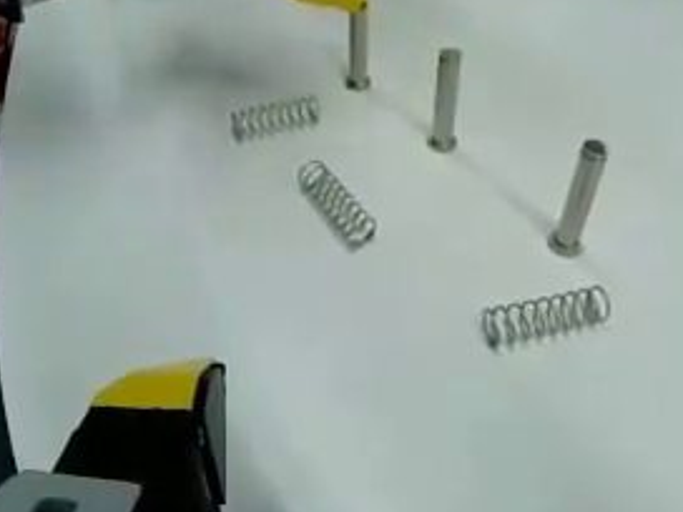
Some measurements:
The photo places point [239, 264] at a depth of 23.9 cm.
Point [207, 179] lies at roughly 28.0 cm from the camera.
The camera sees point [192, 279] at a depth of 23.3 cm.
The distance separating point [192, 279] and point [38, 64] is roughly 29.9 cm.
